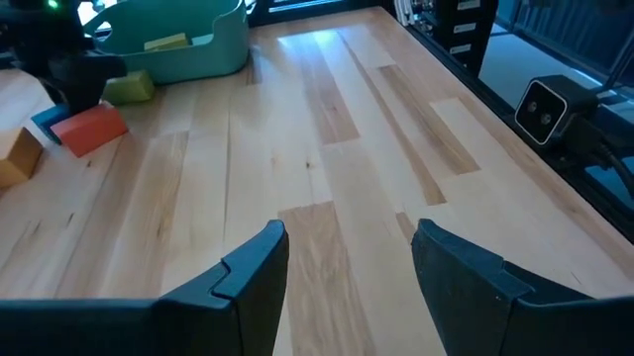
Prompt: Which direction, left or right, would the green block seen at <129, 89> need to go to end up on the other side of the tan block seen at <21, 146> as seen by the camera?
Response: left

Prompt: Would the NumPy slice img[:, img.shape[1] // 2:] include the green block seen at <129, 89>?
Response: no

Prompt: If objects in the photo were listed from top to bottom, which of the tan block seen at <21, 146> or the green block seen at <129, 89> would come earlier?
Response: the green block

